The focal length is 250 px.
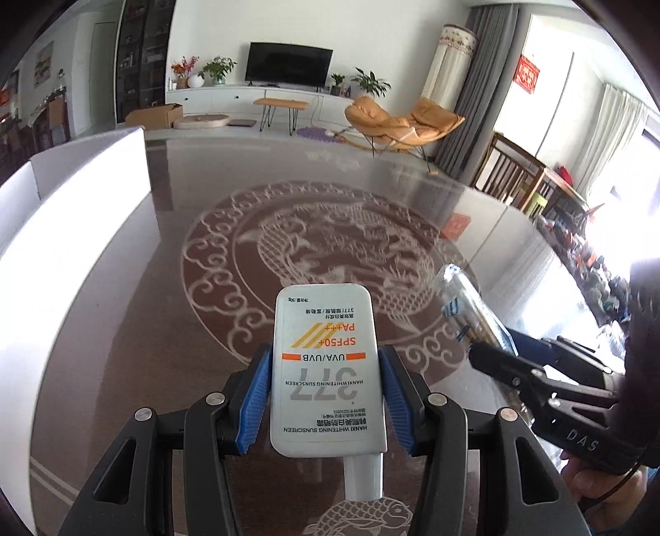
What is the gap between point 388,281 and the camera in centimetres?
26.2

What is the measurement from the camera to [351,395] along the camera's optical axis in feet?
0.307

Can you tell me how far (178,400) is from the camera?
143 millimetres

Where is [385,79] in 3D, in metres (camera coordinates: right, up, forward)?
(0.670, 2.259, 2.040)

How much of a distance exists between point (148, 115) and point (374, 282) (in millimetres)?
2922

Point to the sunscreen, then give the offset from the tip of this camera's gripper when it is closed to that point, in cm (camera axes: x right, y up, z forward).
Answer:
[328, 371], offset (0.2, 0.0, -3.2)

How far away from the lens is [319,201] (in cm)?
33.9

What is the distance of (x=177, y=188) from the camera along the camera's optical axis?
11.96 inches

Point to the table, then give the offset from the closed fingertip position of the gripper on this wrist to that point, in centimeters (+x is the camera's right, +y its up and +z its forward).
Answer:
(165, 330), offset (-12.6, 0.0, 4.3)

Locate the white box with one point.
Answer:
(70, 231)

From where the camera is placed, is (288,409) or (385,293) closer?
(288,409)

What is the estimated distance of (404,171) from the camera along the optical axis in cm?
51.8

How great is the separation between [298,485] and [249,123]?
108.35 inches

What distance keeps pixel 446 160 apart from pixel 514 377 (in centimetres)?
286.4

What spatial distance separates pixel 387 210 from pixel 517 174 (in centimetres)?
220.5

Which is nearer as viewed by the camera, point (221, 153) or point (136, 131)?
point (136, 131)

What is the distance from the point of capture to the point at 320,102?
2.131 meters

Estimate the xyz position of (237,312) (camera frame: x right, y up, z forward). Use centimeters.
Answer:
(-7.1, -2.1, 20.1)

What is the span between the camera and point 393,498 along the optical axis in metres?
0.126

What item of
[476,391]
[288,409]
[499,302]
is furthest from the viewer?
[499,302]
